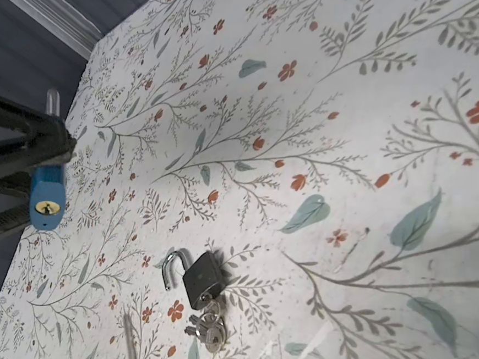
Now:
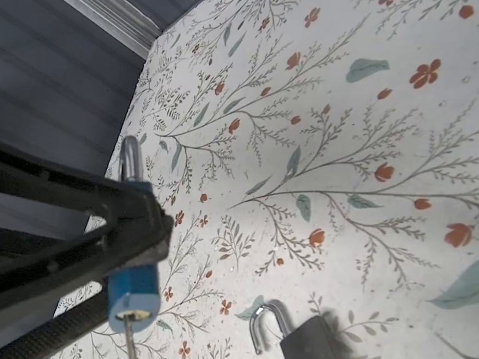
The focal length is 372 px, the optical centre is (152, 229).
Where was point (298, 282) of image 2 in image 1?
[198, 232]
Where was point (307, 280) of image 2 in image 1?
[205, 229]
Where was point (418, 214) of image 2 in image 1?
[277, 171]
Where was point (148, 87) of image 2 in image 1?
[90, 84]
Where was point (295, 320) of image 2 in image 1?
[194, 259]
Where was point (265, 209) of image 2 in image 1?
[178, 179]
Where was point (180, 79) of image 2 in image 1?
[117, 78]
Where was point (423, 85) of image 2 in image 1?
[285, 79]
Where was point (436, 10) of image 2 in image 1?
[297, 24]
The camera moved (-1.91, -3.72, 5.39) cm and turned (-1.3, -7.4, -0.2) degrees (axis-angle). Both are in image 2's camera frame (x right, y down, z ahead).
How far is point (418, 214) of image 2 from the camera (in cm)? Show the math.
In image 1: (277, 171)
Lens distortion: small
Without the rotation = (277, 171) rotated by (1.3, 7.4, 0.2) degrees = (334, 159)
Disparity in x = 334 − 418 = -84 px
Pixels from centre = 334 − 152 = 182 px
Depth = (focal length × move right − pixels from centre × move ahead) / disparity = (372 × (-1.91) − 182 × 5.39) / (-84) = (-710.52 − 980.98) / (-84) = -1691.5 / (-84) = 20.1 cm
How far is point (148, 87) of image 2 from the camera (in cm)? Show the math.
In image 1: (90, 84)
Lens distortion: small, but non-square pixels can throw off triangulation
Depth by eye ≈ 62.9 cm
